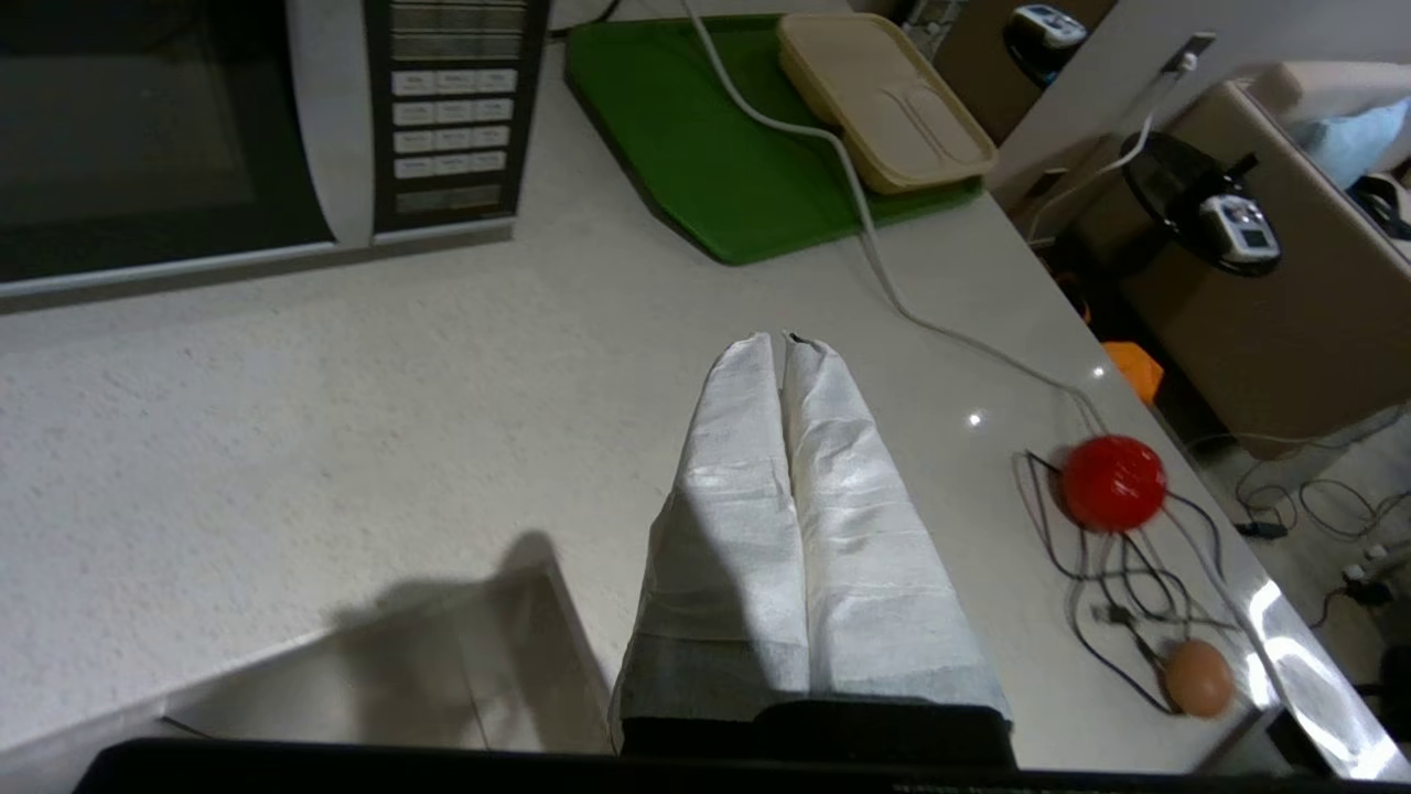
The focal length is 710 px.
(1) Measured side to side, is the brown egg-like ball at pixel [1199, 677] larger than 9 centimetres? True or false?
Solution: False.
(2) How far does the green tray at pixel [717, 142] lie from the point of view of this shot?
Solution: 65 centimetres.
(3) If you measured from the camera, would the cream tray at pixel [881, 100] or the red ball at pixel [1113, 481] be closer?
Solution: The red ball.
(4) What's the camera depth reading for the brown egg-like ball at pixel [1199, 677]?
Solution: 51 centimetres.
